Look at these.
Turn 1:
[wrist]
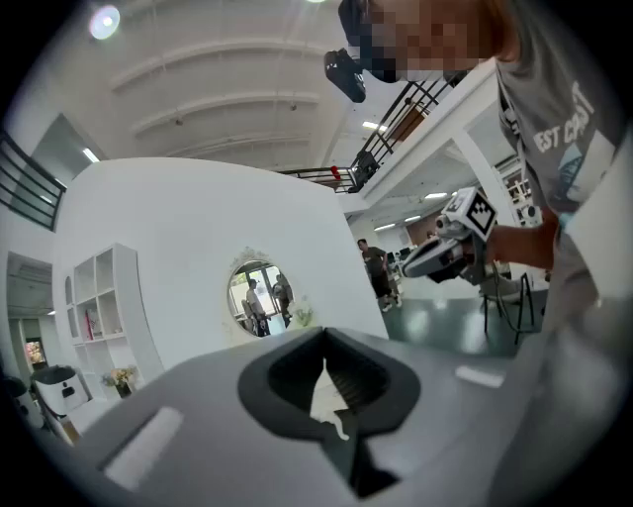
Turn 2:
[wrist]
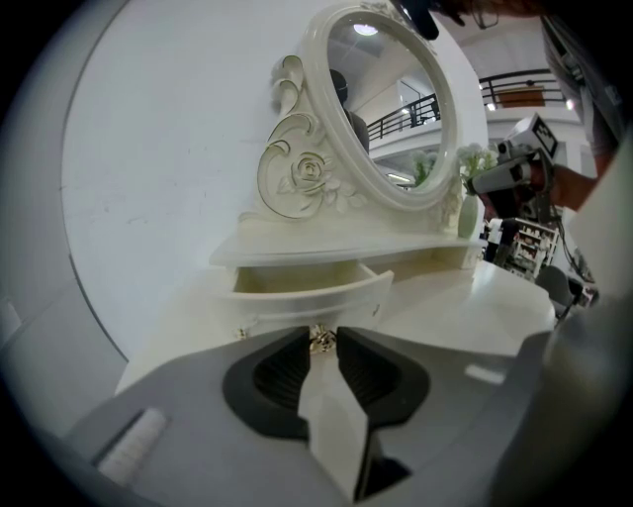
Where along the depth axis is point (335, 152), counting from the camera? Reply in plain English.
Point (335, 152) is at a depth of 229 mm.
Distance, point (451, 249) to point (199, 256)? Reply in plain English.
Measured point to point, point (451, 249) and point (199, 256) are 667 mm apart.
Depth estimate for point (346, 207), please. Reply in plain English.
Relative to the camera, point (346, 207) sits at a depth of 280 mm.
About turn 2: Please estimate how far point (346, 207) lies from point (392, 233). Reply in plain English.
Point (392, 233) lies at a distance from point (346, 207) of about 140 mm.
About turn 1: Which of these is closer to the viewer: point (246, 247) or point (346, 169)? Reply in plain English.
In the depth comparison of point (246, 247) and point (346, 169), the closer one is point (246, 247).
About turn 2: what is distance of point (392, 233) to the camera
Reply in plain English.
In camera coordinates, point (392, 233) has a depth of 335 mm.
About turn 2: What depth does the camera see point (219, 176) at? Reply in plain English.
The distance between the camera and point (219, 176) comes out to 208 mm.
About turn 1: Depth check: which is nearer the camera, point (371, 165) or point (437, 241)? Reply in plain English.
Of point (371, 165) and point (437, 241), the camera is closer to point (437, 241).
